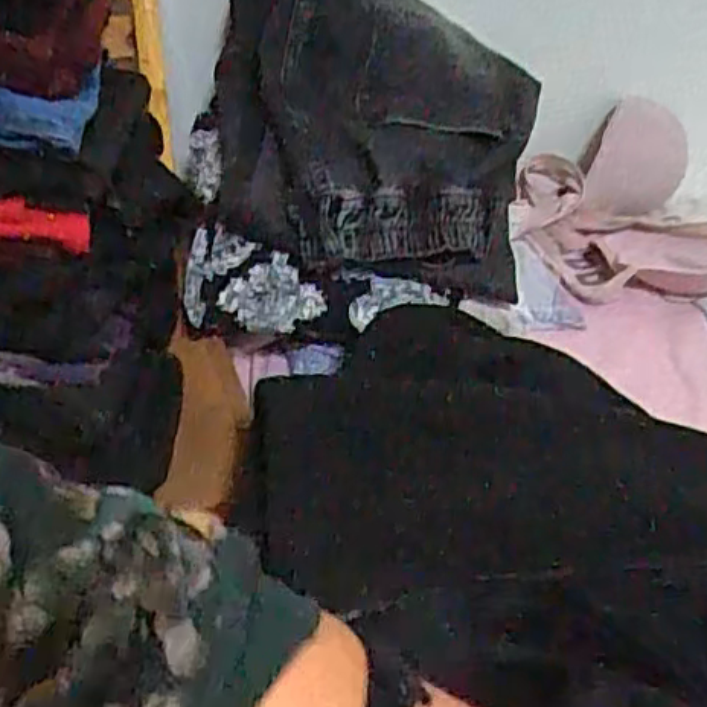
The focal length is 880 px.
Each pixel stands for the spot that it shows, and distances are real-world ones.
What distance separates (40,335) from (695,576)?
0.438m

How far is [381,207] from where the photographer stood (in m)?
0.655

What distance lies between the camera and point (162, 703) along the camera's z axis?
239 millimetres

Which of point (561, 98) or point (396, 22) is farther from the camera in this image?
point (561, 98)

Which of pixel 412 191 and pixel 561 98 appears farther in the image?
pixel 561 98

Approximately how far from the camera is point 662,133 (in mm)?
893

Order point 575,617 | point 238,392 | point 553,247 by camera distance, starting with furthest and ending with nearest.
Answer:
point 553,247 → point 238,392 → point 575,617

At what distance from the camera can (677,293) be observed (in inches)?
31.99

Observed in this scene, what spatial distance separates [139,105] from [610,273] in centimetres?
44.5

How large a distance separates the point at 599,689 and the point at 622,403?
19.8 centimetres

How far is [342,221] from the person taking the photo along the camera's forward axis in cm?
66.1

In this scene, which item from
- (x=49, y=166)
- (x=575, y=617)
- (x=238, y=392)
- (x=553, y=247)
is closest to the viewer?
(x=49, y=166)

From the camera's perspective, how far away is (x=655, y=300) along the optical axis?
812mm

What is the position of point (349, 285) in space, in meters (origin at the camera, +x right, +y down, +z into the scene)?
(-0.003, -0.053, 0.686)

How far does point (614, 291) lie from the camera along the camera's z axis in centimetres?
81.3

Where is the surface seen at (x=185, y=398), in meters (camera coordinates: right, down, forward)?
(-0.136, 0.036, 0.711)

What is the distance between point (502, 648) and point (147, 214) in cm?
37.9

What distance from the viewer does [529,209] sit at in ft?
2.826

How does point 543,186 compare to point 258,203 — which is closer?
point 258,203

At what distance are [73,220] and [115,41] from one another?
24.0 centimetres

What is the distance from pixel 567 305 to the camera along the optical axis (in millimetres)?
809

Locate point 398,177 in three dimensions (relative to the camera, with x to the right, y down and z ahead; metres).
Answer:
(0.033, -0.131, 0.651)

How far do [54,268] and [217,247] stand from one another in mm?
177
